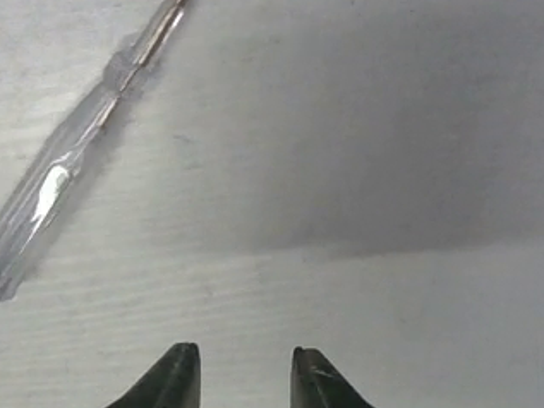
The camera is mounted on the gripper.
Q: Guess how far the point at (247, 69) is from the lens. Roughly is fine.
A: 152 millimetres
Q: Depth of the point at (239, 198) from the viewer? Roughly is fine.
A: 166 millimetres
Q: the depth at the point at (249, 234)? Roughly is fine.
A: 171 millimetres
